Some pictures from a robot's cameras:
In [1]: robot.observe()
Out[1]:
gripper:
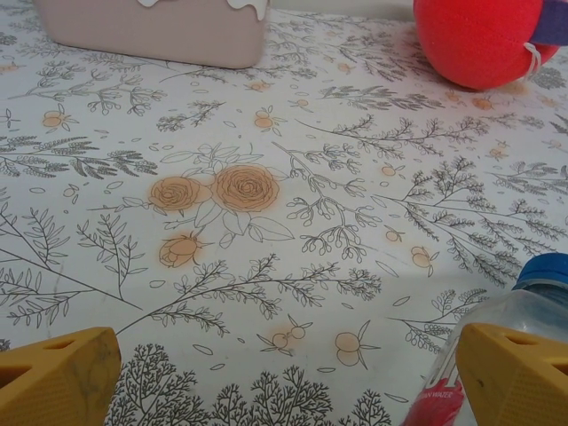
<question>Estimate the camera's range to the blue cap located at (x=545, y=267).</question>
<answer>The blue cap located at (x=545, y=267) sits about 0.152 meters away.</answer>
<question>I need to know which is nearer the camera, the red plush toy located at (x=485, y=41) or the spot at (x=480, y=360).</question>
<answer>It's the spot at (x=480, y=360).</answer>
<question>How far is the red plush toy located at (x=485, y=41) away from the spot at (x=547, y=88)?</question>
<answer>Close to 0.135 meters.</answer>
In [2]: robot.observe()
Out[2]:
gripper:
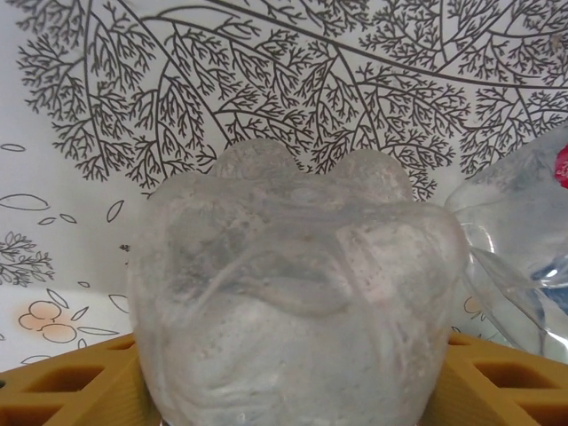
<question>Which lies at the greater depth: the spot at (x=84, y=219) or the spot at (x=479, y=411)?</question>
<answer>The spot at (x=84, y=219) is the more distant one.</answer>
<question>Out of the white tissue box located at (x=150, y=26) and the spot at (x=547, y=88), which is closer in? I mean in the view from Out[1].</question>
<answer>Pretty sure it's the white tissue box located at (x=150, y=26).</answer>
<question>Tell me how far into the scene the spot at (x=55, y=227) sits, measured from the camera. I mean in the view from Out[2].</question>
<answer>That's 0.090 meters.</answer>
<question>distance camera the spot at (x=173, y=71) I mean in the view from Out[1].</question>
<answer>Depth: 0.281 meters.</answer>
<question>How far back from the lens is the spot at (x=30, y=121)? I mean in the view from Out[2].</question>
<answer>Roughly 0.077 meters from the viewpoint.</answer>
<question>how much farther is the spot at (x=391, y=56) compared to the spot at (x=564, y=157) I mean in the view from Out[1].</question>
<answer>Close to 0.074 meters.</answer>
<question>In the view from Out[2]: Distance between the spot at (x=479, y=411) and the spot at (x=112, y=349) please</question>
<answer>I'd say 0.074 meters.</answer>
